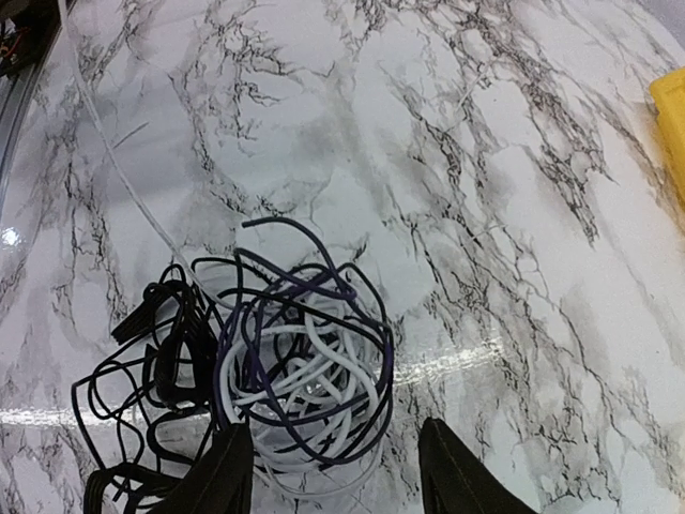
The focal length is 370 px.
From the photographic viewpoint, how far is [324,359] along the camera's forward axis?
0.483 feet

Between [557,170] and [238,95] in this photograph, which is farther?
[238,95]

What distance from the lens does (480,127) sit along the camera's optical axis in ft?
0.666

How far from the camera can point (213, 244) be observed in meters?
0.182

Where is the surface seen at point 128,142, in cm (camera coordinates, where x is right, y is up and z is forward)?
(-13.3, 7.2, 20.6)

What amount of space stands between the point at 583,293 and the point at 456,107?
0.133m

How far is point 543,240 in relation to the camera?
0.178 metres

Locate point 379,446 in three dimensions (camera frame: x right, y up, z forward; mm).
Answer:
(20, -85, 149)

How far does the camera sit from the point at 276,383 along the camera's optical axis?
149 mm

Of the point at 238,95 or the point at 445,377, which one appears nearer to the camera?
the point at 445,377

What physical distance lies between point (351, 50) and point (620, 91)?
22.3cm

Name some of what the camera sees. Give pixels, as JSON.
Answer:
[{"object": "cables", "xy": [289, 353]}]

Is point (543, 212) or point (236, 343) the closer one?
point (236, 343)

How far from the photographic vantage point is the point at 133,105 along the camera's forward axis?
0.218 m

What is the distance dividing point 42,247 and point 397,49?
0.888 feet

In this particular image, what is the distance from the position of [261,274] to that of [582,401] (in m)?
0.177

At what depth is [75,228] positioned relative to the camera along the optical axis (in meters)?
0.188

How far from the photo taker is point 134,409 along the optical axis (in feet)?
0.505
